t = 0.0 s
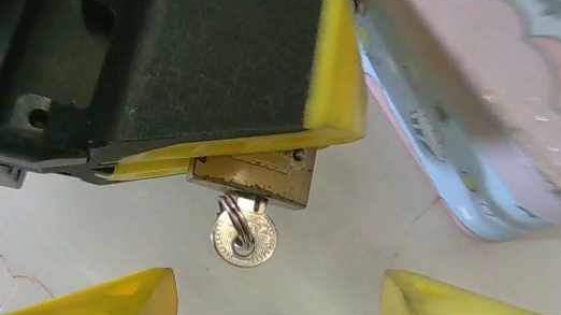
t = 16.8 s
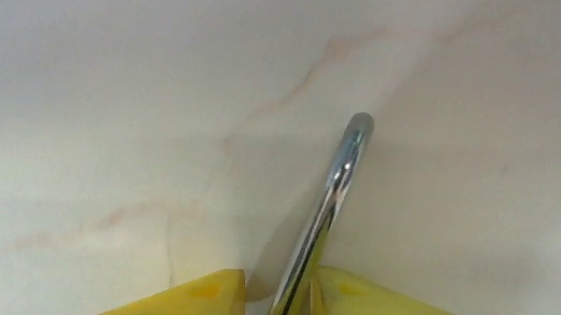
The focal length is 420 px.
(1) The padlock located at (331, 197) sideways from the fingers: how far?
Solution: Right: 1.1 centimeters
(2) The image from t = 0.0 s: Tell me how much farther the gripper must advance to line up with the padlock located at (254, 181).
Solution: 1.6 centimeters
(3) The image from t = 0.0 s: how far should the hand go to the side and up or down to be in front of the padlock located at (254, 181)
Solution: Left: 0.6 centimeters / up: 1.8 centimeters
